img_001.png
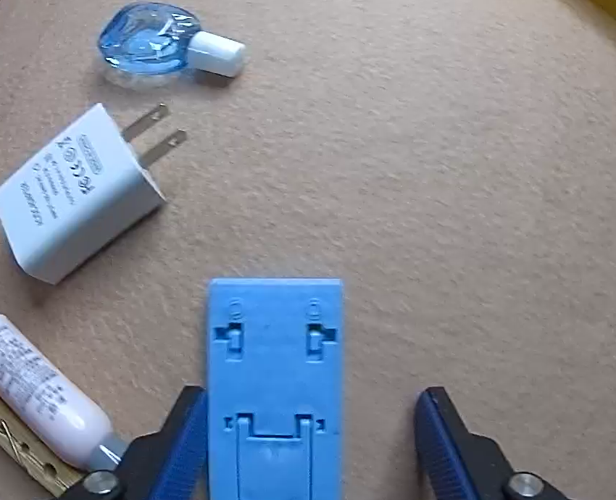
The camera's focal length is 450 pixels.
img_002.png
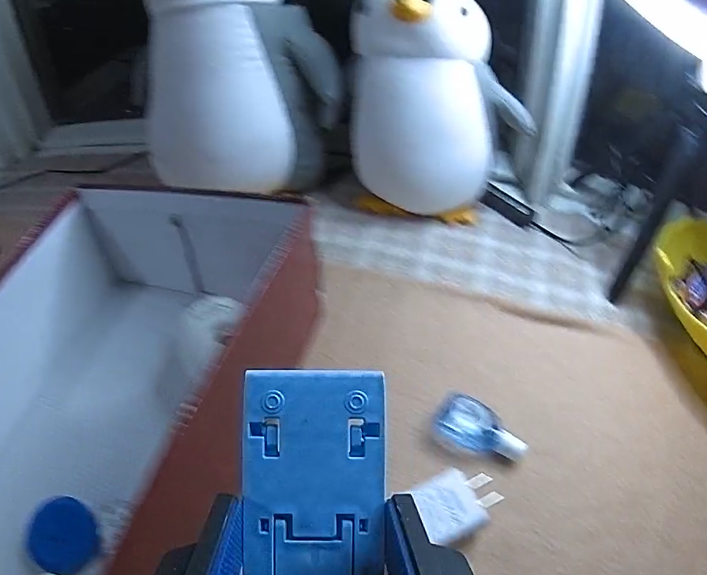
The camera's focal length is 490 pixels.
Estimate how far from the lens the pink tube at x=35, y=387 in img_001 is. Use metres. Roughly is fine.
0.10 m.
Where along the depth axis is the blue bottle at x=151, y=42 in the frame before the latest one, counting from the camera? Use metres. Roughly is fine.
0.14 m.
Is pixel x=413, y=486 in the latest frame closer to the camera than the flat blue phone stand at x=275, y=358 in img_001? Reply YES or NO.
NO.
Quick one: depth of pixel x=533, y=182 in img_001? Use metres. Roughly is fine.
0.14 m.
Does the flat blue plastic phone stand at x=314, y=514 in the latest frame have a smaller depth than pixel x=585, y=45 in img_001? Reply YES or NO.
YES.
